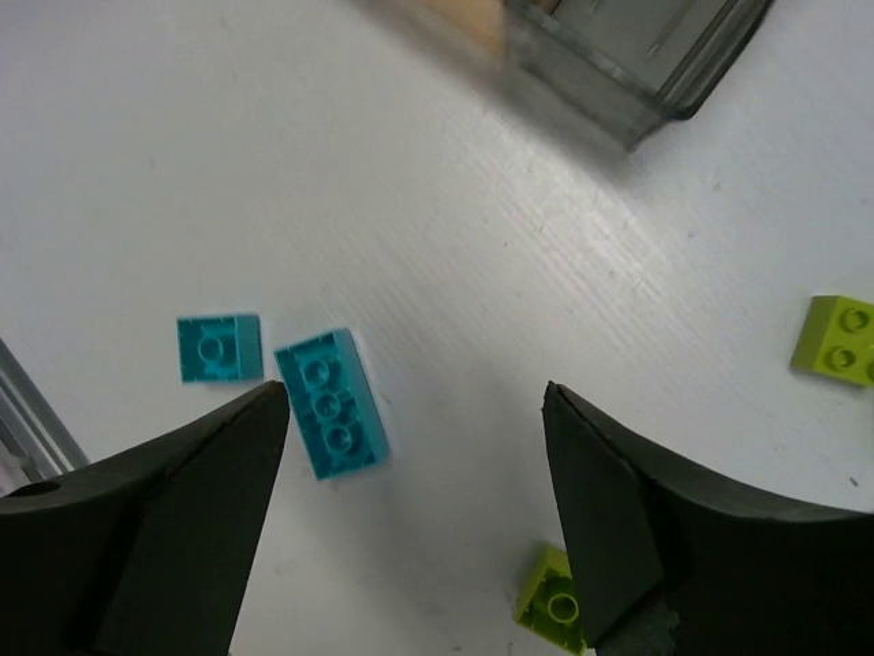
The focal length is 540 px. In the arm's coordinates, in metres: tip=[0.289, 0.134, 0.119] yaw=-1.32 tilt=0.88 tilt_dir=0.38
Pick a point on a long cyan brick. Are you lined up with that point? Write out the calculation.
Long cyan brick: pixel (331, 402)
Spot straight below the gripper: (457, 367)
Error right in the image ~ -0.057 m
Error up in the image ~ -0.015 m
Image right, in the arm's axes = (cos(yaw), sin(yaw)) = (cos(-1.32), sin(-1.32)) = (0.248, -0.969)
Image up, in the arm's axes = (-sin(yaw), cos(yaw)) = (0.969, 0.248)
Move = error right * image right + error up * image up = -0.057 * (0.248, -0.969) + (-0.015) * (0.969, 0.248) = (-0.029, 0.052) m
Goal = tip + move = (0.289, 0.134) + (-0.029, 0.052) = (0.260, 0.186) m
Distance to move = sqrt((-0.029)**2 + 0.052**2) = 0.060 m
Lined up (within 0.02 m)? 0.060 >= 0.02, so no
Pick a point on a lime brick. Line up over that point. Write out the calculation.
Lime brick: pixel (553, 602)
Spot straight below the gripper: (457, 367)
Error right in the image ~ 0.045 m
Error up in the image ~ -0.099 m
Image right, in the arm's axes = (cos(yaw), sin(yaw)) = (cos(-1.32), sin(-1.32)) = (0.248, -0.969)
Image up, in the arm's axes = (-sin(yaw), cos(yaw)) = (0.969, 0.248)
Move = error right * image right + error up * image up = 0.045 * (0.248, -0.969) + (-0.099) * (0.969, 0.248) = (-0.085, -0.068) m
Goal = tip + move = (0.289, 0.134) + (-0.085, -0.068) = (0.204, 0.066) m
Distance to move = sqrt((-0.085)**2 + (-0.068)**2) = 0.109 m
Lined up to begin with (within 0.02 m)? 0.109 >= 0.02, so no
